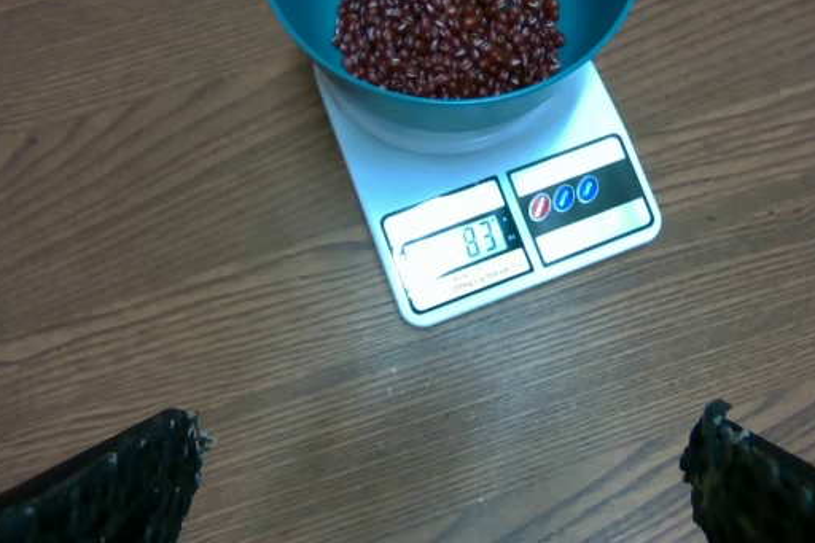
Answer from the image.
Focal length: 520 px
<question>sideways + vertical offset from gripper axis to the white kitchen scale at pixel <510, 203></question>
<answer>right by 32 millimeters / down by 25 millimeters</answer>
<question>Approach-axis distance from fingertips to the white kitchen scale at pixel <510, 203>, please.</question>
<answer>roughly 194 millimeters</answer>
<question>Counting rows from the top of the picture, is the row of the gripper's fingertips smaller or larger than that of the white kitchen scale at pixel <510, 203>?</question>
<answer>larger</answer>
